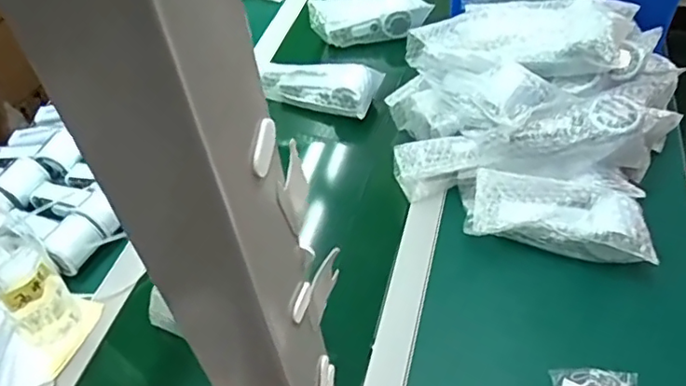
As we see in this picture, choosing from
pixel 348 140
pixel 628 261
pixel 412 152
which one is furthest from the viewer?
pixel 348 140

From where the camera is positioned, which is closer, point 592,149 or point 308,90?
point 592,149

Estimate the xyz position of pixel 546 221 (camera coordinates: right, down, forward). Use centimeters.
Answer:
(23.2, 3.2, 66.6)

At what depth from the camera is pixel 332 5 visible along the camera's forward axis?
0.989 m

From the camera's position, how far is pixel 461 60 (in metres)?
0.759

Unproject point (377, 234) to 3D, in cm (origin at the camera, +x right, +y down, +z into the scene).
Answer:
(6.1, 7.4, 104.7)

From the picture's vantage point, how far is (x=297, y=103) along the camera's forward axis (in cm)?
90.1

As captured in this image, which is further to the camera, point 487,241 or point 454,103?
point 454,103

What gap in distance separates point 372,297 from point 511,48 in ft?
1.750

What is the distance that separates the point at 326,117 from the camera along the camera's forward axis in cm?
92.0

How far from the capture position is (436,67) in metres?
0.779

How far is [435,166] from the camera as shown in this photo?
736mm

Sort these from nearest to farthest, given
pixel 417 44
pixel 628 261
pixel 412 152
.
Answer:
pixel 628 261 < pixel 412 152 < pixel 417 44

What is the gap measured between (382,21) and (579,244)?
1.770 ft

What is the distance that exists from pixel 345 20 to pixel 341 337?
566 millimetres

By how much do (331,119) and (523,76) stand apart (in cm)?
31.7

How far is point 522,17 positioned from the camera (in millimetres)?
761

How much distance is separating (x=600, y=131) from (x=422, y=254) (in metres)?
0.245

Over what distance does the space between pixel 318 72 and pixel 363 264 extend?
36.4cm

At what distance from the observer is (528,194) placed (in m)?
0.674

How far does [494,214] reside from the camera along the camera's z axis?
0.671 m

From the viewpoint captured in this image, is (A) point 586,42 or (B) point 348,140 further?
(B) point 348,140

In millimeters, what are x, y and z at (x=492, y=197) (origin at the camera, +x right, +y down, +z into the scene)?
(175, 5, 684)
